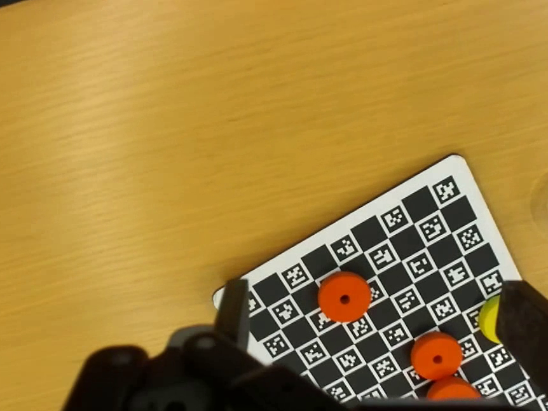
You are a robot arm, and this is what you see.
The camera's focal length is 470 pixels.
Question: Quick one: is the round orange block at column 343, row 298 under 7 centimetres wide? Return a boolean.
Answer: True

